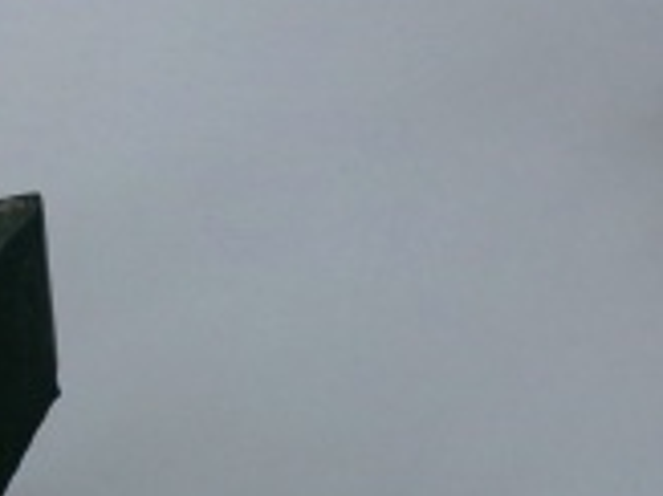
Question: How far off is the spot at pixel x=233, y=79 from whoever took this picture?
Answer: Approximately 394 mm

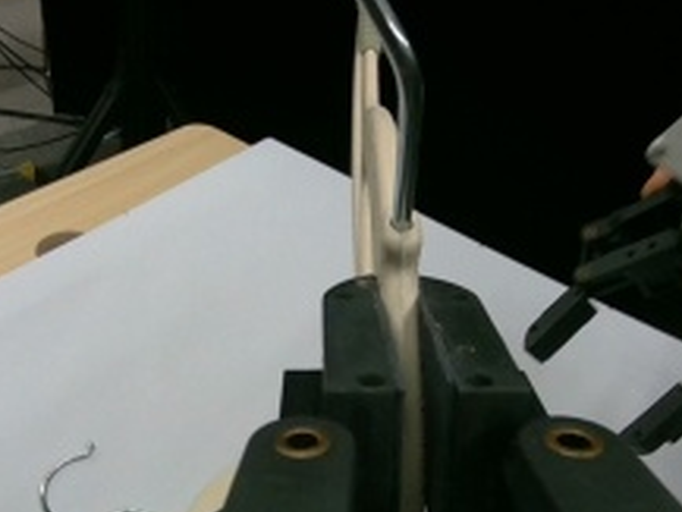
Question: How far off is the spot at pixel x=152, y=460 from whoever took this picture?
Answer: Approximately 396 mm

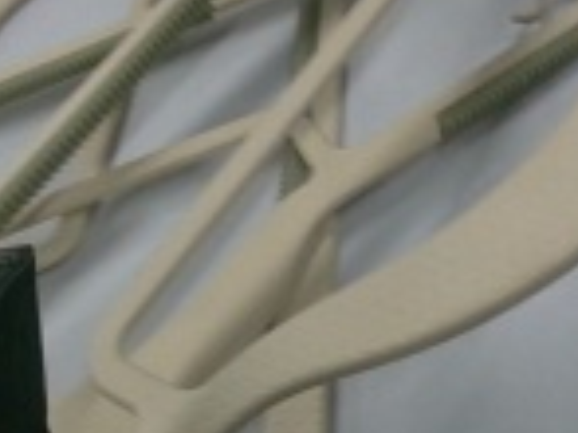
Question: How far off is the spot at pixel x=387, y=84 from whoever took this picture?
Answer: Approximately 220 mm

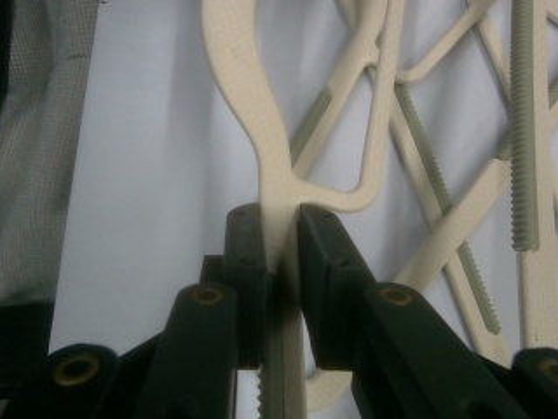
Question: How far off is the spot at pixel x=224, y=131 from whoever took this picture?
Answer: Approximately 165 mm

